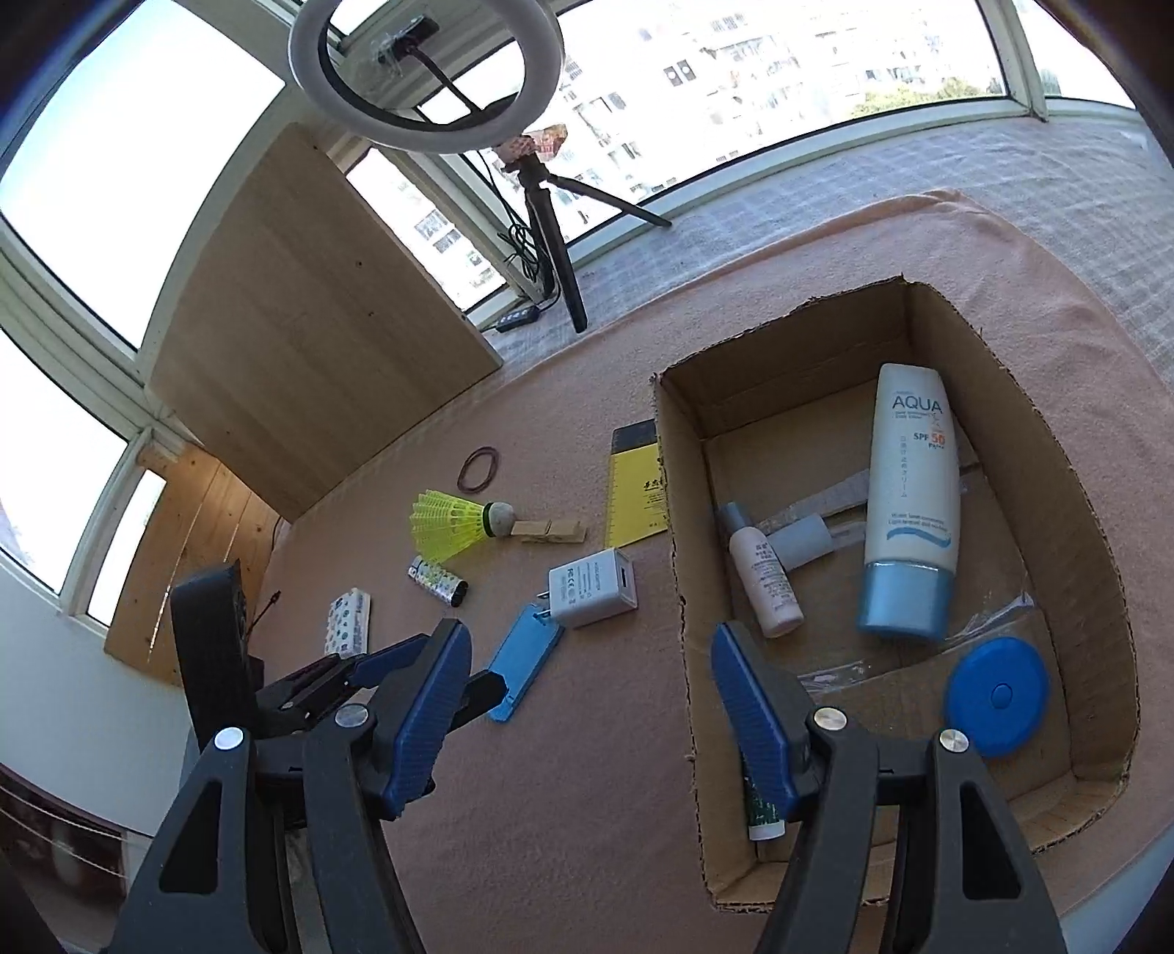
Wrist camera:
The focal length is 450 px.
### If an ultrasonic sensor beside the lens pinged both, which echo would return first: the white charger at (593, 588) or the pale blue cap at (902, 597)?
1) the white charger
2) the pale blue cap
2) the pale blue cap

### Is the white charger's center x pixel coordinate greater than the pale blue cap at (902, 597)'s?
1) no
2) yes
1) no

### In the camera image, is it false that the white charger isn't on the pale blue cap at (902, 597)'s right?
1) no
2) yes
1) no

